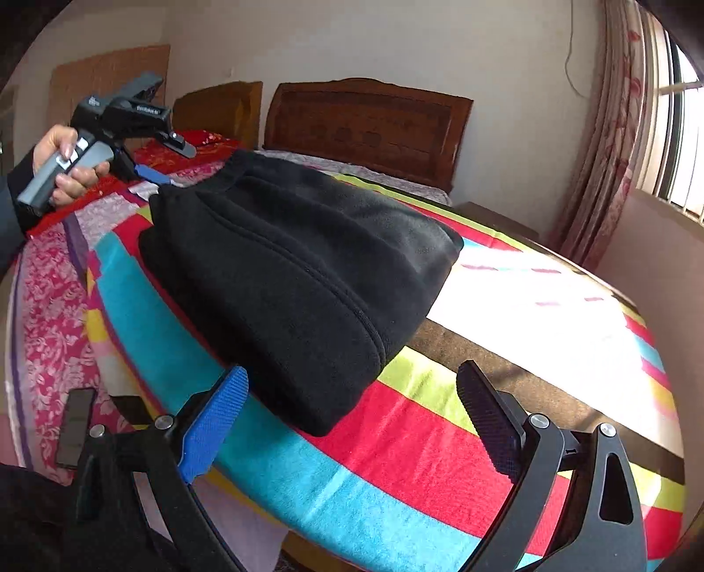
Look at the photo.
<question>Checking: how far is the spot at pixel column 270, row 133 from my camera right now?</question>
<answer>182.4 cm</answer>
<question>Which has the larger distance to the camera, the spot at pixel column 515, row 416 or the spot at pixel column 551, row 306?</question>
<answer>the spot at pixel column 551, row 306</answer>
<question>Okay, the spot at pixel column 379, row 93 versus the spot at pixel column 256, row 178: which one's closer to the camera?</question>
<answer>the spot at pixel column 256, row 178</answer>
<question>From the camera's point of view, which is nearer: the spot at pixel column 277, row 485 or the spot at pixel column 511, row 209?</question>
<answer>the spot at pixel column 277, row 485</answer>
<question>Checking: how far is the spot at pixel column 270, row 133 from the spot at pixel column 277, row 485?</question>
<answer>227.7 cm</answer>
